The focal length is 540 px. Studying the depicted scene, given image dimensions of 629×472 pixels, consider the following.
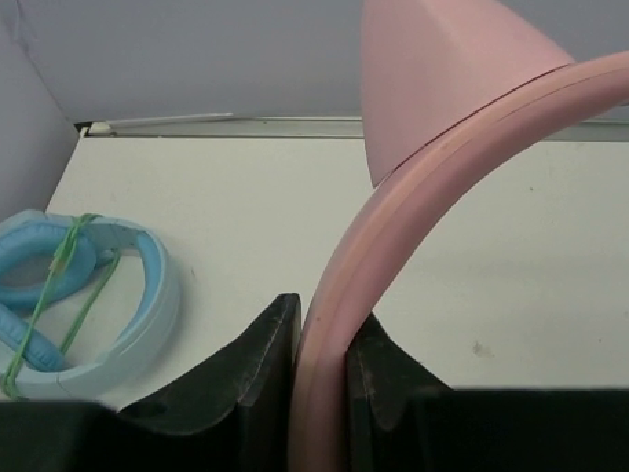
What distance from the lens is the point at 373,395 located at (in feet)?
0.258

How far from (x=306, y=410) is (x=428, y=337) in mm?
412

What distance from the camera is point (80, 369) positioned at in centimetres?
44.5

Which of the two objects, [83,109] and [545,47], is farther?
[83,109]

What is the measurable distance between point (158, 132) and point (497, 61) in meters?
0.649

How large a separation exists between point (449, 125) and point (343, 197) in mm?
497

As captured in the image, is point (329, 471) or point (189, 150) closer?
point (329, 471)

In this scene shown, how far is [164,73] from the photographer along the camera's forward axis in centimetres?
64.5

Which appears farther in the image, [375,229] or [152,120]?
[152,120]

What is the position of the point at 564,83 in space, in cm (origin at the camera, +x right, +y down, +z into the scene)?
(4.6, -2.8, 9.6)

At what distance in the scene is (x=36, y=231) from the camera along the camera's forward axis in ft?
1.669

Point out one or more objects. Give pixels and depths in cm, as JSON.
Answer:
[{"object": "pink cat-eared headband", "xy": [486, 113], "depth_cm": 9.7}]

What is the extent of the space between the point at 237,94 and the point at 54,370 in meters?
0.368

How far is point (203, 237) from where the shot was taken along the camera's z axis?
0.590 meters

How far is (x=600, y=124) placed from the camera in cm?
61.8

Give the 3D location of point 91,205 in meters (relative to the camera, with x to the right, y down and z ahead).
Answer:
(-0.258, -0.035, 0.635)

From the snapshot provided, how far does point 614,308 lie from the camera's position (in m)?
0.485

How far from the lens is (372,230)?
10.1cm
